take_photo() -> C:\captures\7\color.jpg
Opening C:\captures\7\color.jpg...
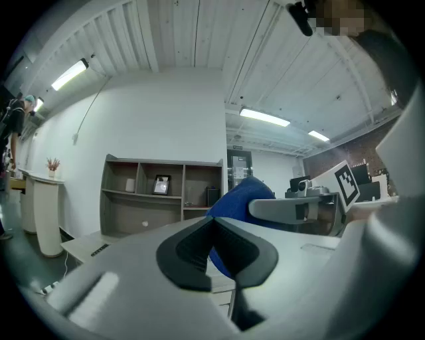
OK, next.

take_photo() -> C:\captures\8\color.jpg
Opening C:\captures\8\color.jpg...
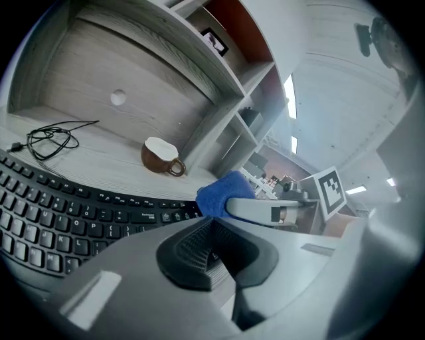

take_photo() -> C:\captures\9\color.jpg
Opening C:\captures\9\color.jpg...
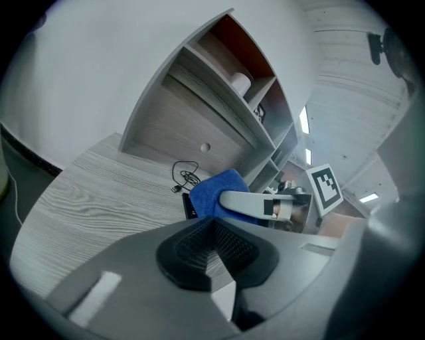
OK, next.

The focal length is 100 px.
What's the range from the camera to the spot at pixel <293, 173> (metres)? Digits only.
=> 4.22
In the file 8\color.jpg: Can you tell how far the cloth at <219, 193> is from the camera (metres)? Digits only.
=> 0.15
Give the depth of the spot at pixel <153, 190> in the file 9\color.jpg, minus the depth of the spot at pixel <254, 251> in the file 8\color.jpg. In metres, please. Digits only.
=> 0.15
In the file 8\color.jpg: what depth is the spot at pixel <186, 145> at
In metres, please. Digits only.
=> 0.41
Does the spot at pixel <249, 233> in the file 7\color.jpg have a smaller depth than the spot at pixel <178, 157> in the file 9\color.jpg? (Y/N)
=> Y
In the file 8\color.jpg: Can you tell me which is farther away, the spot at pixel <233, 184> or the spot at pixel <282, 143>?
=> spot at pixel <282, 143>
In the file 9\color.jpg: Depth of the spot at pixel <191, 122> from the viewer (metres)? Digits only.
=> 0.40
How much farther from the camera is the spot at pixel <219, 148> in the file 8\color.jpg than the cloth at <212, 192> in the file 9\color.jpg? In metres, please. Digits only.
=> 0.39
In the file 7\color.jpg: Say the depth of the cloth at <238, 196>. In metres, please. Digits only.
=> 0.14
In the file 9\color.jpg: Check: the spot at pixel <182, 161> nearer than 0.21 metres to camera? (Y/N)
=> N
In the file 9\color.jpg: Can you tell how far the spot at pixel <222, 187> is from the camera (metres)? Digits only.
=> 0.16
